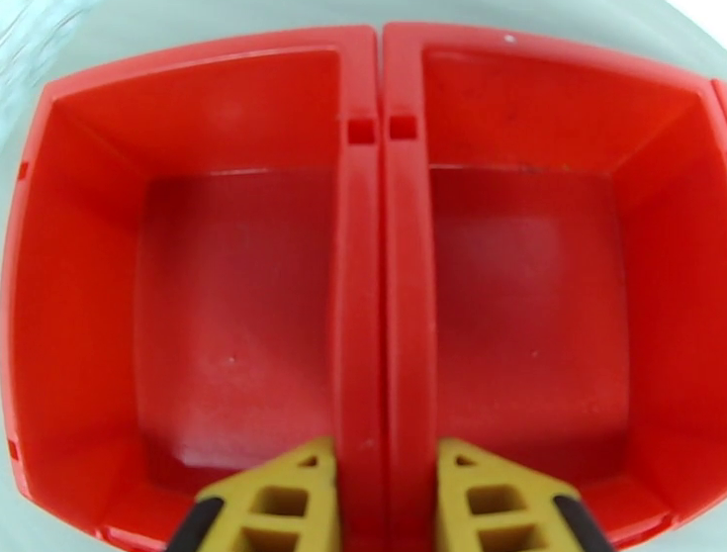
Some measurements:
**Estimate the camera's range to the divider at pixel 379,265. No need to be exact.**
8 centimeters.

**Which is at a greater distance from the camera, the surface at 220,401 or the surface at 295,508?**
The surface at 220,401.

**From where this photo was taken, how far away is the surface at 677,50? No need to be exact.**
18 centimeters.

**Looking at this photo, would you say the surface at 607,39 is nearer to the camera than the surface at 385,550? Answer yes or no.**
No.

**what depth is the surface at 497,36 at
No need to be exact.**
9 centimeters.

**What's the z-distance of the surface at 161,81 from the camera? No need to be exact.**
10 centimeters.

